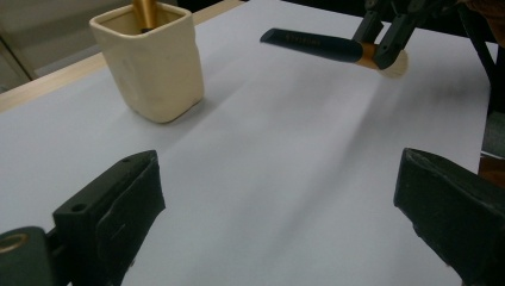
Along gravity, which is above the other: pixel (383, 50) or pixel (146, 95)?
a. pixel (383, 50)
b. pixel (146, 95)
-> a.
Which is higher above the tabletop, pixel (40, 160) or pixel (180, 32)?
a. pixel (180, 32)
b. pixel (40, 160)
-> a.
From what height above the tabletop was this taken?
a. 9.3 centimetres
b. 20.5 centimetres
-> b.
